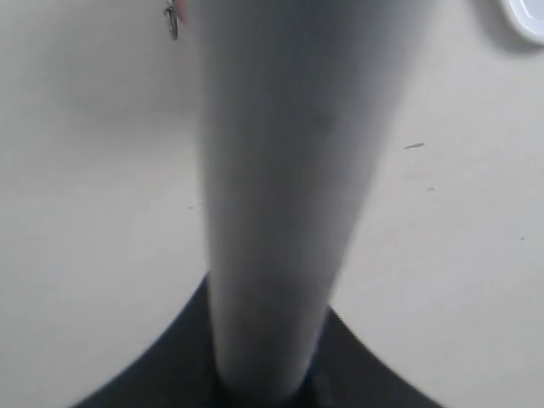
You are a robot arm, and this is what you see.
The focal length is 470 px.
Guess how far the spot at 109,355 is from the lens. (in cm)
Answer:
34.1 centimeters
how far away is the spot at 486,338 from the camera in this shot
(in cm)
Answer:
34.4 centimeters
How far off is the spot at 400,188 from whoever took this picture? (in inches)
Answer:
13.3 inches
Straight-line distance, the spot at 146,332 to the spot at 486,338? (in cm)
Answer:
23.7 centimeters
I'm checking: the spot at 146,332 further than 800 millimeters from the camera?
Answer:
No
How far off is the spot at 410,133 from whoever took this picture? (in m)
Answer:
0.337 meters
